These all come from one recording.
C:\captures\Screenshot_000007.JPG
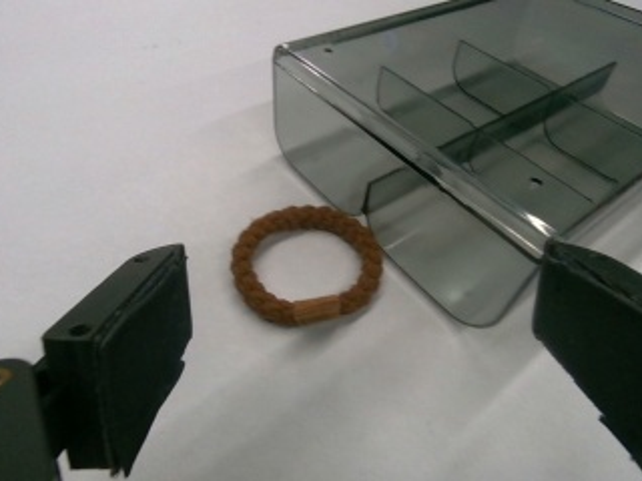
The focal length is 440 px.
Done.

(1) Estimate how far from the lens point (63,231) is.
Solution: 16.0 cm.
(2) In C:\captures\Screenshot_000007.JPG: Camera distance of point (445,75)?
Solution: 24.7 cm.
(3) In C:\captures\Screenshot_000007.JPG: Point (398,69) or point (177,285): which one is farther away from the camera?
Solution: Point (398,69).
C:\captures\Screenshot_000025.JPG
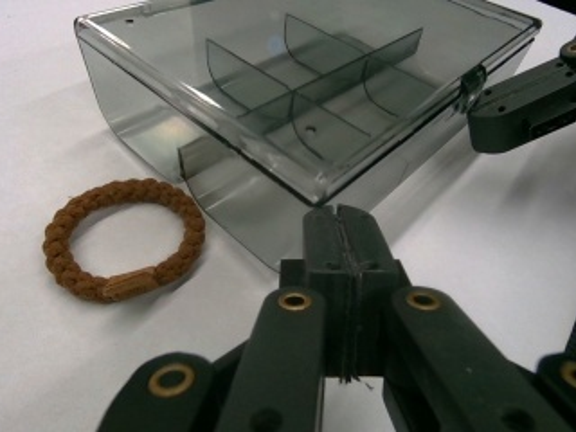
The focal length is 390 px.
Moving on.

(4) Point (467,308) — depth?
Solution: 14.5 cm.
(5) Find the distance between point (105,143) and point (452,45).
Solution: 19.8 cm.
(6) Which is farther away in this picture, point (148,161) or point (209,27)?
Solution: Point (209,27).
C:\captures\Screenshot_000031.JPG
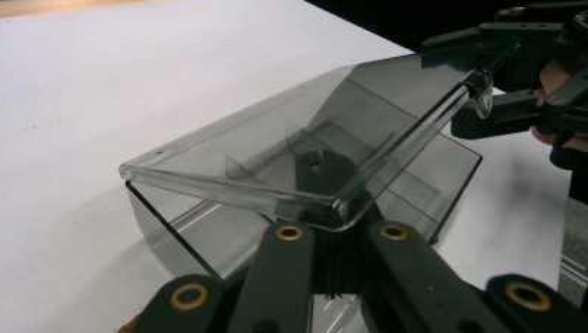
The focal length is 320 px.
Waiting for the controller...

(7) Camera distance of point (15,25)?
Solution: 29.8 cm.
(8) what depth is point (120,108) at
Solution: 24.4 cm.
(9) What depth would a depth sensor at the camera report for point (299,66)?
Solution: 35.0 cm.
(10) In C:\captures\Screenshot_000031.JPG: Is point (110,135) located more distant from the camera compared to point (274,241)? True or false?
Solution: True.
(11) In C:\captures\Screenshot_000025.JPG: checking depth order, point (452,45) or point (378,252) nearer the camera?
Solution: Point (378,252).
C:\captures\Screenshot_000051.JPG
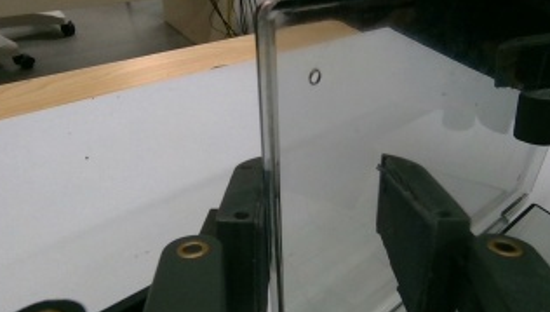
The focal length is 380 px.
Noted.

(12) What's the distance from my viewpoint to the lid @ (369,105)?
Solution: 9.7 cm.
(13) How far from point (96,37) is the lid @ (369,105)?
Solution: 192.5 cm.
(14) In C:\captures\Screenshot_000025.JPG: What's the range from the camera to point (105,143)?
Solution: 17.5 cm.
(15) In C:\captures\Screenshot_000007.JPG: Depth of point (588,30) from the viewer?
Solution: 23.5 cm.
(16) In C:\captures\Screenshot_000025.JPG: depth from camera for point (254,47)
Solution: 22.5 cm.
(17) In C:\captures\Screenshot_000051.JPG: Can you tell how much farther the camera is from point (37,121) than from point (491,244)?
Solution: 23.2 cm.
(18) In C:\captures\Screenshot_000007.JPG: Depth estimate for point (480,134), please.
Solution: 18.3 cm.
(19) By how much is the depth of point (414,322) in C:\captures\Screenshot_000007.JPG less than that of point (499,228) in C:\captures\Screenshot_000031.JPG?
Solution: 8.3 cm.
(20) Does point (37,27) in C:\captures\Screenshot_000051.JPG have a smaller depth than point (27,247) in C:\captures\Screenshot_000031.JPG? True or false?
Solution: False.
